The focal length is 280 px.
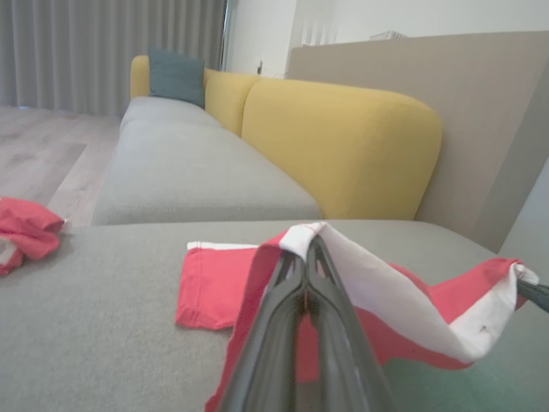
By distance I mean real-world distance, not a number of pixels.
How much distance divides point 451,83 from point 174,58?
2.46 meters

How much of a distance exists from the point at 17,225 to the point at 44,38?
11.936ft

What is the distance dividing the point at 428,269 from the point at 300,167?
2.134ft

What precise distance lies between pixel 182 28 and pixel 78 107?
4.722 feet

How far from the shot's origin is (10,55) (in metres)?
2.86

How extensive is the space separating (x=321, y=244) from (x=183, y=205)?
1.979 ft

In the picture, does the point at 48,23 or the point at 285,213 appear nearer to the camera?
the point at 285,213

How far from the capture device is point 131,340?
0.26m

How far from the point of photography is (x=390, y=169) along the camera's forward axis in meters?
0.76

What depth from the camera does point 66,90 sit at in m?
3.13

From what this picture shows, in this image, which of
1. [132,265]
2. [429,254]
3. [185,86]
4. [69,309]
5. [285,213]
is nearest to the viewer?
[69,309]

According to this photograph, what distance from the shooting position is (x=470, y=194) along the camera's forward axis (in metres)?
0.76

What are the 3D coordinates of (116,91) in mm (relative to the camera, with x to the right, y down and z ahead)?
(-1752, -1282, 3312)

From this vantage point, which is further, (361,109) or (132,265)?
(361,109)

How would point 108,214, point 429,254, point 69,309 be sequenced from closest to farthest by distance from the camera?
point 69,309
point 429,254
point 108,214

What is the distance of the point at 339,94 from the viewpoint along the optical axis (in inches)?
34.99

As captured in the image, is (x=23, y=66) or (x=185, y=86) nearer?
(x=185, y=86)

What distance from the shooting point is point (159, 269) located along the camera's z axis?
1.173 ft

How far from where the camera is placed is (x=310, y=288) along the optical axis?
7.9cm

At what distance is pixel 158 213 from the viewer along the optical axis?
0.63 m

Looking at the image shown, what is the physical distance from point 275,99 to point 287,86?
3.09 inches

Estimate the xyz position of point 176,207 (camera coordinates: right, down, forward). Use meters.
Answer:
(-0.217, 0.004, 0.649)

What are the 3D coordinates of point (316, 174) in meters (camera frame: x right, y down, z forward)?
(0.141, -0.106, 0.930)
